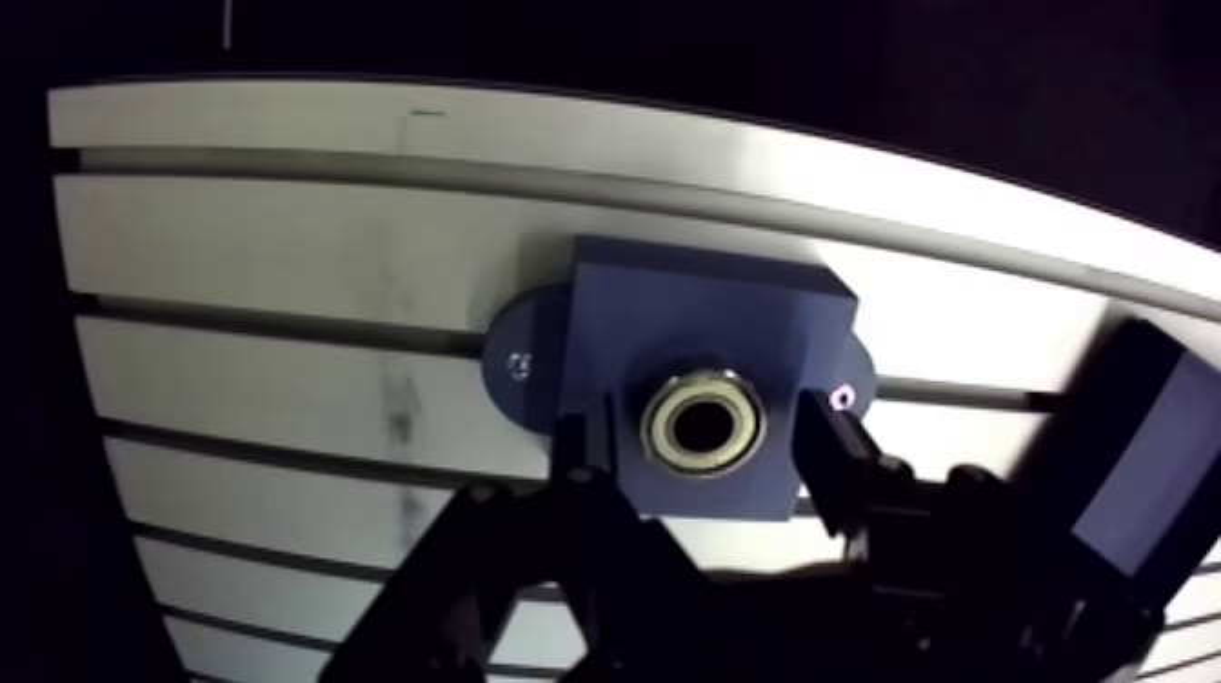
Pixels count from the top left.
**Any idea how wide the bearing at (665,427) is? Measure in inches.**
1.2

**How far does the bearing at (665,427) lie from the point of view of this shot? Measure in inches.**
7.0

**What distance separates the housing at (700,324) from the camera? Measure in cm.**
17.5

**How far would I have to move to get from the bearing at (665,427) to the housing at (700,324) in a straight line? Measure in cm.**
2.8

